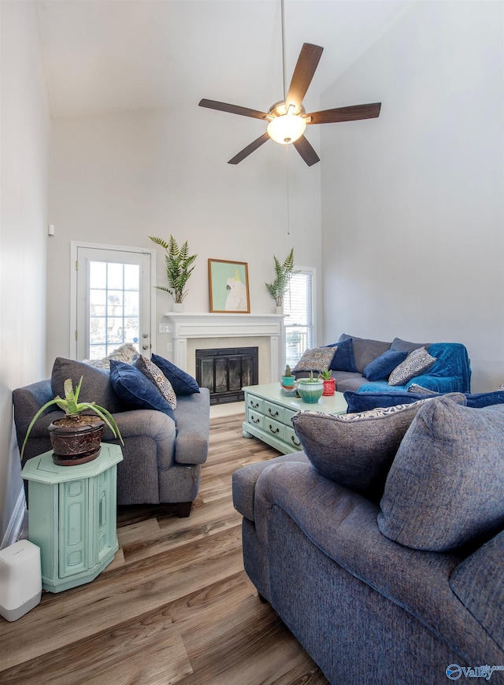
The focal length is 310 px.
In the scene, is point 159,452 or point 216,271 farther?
point 216,271

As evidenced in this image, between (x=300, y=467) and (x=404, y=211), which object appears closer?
(x=300, y=467)

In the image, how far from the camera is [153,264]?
4.11 m

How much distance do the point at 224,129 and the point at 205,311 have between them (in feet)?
9.01

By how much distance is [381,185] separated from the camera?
4496 millimetres

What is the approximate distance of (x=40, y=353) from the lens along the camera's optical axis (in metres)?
3.04

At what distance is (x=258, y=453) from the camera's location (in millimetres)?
2729

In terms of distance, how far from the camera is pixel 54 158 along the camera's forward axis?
3559 mm

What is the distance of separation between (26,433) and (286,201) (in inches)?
197

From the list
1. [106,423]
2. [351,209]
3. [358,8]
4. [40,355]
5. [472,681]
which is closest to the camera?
[472,681]

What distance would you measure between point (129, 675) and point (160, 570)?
44 centimetres

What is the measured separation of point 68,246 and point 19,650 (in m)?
3.64

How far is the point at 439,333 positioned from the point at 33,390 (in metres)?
4.12

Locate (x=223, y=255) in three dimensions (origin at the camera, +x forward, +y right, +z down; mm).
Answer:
(4680, -437, -1322)

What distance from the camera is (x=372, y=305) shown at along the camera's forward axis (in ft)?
15.6

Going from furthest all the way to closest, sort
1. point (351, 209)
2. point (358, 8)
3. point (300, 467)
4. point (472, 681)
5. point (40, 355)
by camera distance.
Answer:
point (351, 209) > point (358, 8) > point (40, 355) > point (300, 467) > point (472, 681)

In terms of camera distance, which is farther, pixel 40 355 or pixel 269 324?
pixel 269 324

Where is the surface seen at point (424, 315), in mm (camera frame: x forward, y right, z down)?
(3988, 2238, -352)

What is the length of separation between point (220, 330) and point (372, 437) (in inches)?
151

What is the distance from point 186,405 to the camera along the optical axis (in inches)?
98.9

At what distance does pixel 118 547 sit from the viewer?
158 cm

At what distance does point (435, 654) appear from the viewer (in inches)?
24.5

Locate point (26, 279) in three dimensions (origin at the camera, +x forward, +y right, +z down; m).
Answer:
(2.21, -1.62, -0.45)
